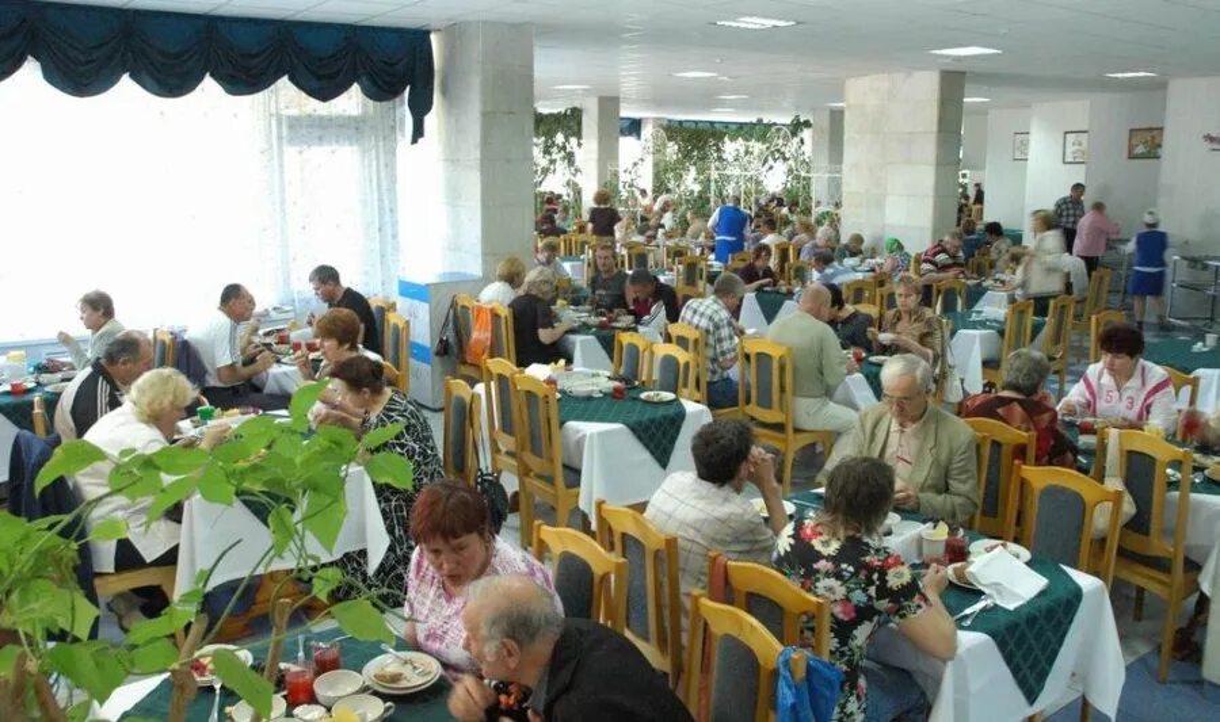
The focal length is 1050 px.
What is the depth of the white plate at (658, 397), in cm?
543.4
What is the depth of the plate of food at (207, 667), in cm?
243.4
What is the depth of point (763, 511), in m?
3.742
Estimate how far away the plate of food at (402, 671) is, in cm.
264.6
